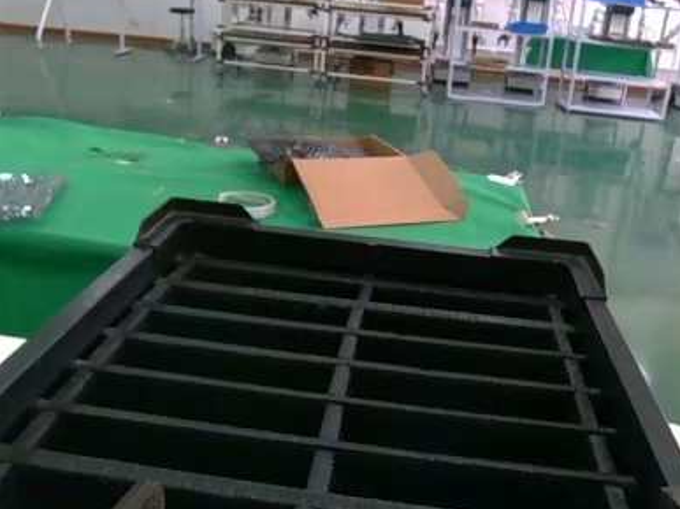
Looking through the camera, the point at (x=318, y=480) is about 13 inches away.
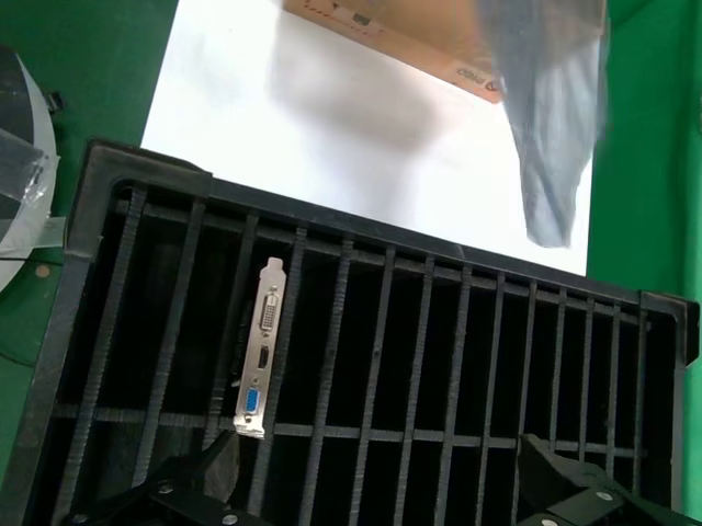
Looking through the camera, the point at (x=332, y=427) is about 13 inches away.
